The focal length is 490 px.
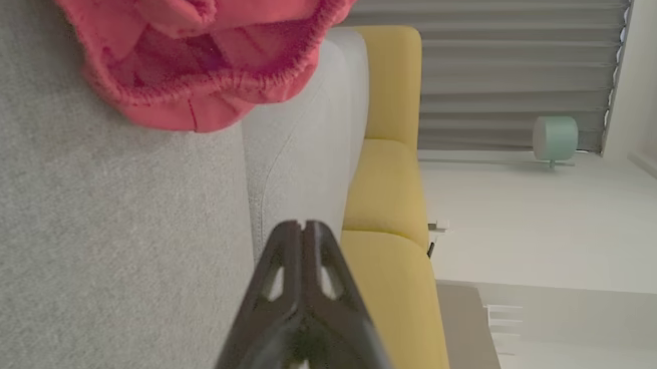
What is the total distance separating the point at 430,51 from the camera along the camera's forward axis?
3611mm

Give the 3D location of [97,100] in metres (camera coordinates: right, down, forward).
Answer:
(-0.084, -0.031, 0.174)

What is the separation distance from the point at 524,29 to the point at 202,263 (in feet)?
12.21

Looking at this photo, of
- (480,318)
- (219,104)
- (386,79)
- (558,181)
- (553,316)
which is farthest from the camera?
(558,181)

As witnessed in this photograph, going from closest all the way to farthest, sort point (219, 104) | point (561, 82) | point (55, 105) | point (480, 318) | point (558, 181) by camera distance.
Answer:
point (55, 105) < point (219, 104) < point (480, 318) < point (558, 181) < point (561, 82)

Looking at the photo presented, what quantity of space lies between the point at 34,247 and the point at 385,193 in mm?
2022

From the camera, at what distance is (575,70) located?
11.790 ft

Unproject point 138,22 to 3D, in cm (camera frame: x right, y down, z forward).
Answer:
(-6.5, -5.6, 16.7)

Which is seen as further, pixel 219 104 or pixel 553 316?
pixel 553 316

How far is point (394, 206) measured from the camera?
2.00 m

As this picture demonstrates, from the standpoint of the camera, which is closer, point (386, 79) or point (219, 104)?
point (219, 104)

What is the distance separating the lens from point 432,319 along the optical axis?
1.38 meters

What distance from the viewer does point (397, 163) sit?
2.52 m

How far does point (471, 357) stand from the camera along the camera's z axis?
1653 mm

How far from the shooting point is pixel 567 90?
143.64 inches

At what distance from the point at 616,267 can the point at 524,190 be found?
3.062 ft

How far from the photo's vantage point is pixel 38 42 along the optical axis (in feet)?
0.48

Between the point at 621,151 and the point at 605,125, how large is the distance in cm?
22.9

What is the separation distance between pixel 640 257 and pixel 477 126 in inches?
67.34

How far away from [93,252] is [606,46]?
158.80 inches

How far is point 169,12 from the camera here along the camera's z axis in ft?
0.43

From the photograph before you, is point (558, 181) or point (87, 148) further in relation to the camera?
point (558, 181)

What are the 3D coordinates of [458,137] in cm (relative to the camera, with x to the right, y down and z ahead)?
(99.5, -35.6, 383.9)
